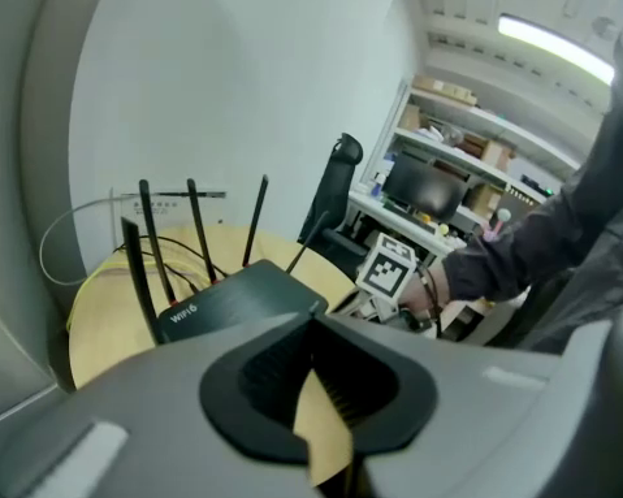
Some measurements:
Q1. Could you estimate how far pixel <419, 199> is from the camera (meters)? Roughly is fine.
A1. Around 1.5 m.

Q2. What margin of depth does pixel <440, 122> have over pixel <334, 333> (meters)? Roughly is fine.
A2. The gap is 1.6 m.

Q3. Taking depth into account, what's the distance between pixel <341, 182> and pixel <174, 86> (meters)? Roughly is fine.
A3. Around 1.1 m, point to point.

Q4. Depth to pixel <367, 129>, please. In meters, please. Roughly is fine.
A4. Maybe 1.4 m.

